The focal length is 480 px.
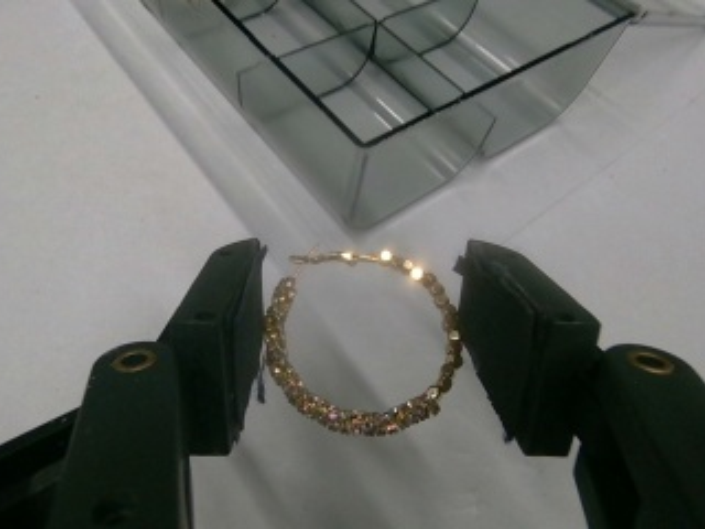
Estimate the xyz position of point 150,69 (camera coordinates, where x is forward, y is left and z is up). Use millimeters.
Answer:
(188, 82, 79)

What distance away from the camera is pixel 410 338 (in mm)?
143

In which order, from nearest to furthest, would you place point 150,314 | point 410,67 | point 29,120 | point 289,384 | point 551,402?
point 551,402 → point 289,384 → point 150,314 → point 29,120 → point 410,67

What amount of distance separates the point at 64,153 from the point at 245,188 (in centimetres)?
6.5

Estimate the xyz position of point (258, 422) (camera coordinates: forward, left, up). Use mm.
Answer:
(125, 25, -42)

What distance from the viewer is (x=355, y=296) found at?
148mm

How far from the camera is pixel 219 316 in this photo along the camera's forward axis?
0.07m

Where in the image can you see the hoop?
(360, 349)

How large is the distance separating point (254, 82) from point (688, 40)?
22.8 cm

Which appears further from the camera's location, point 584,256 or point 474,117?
point 584,256

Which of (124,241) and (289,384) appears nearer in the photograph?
(289,384)

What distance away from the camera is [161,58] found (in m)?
0.19

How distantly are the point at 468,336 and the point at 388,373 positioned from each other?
0.136ft

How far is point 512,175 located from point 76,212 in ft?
0.50

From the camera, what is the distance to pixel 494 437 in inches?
5.19

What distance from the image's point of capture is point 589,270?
16.5cm

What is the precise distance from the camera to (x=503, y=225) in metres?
0.17

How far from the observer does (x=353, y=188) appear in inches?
5.20

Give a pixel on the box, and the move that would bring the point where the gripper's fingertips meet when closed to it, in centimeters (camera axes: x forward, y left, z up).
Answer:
[388, 89], offset (8.2, -1.2, 7.8)
